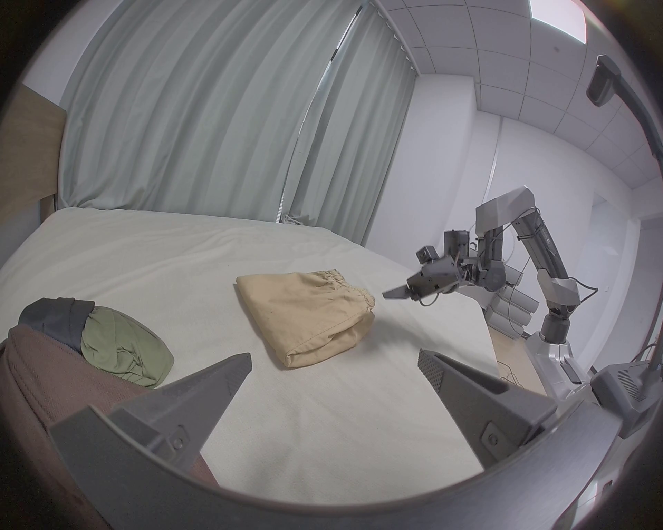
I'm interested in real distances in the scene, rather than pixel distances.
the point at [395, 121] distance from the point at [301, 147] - 144.7 cm.
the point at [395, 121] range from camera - 173.9 cm.
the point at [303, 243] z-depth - 95.3 cm.
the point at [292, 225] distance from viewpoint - 139.3 cm.
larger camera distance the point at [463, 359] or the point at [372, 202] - The point at [372, 202].
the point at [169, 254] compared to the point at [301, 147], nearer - The point at [169, 254].
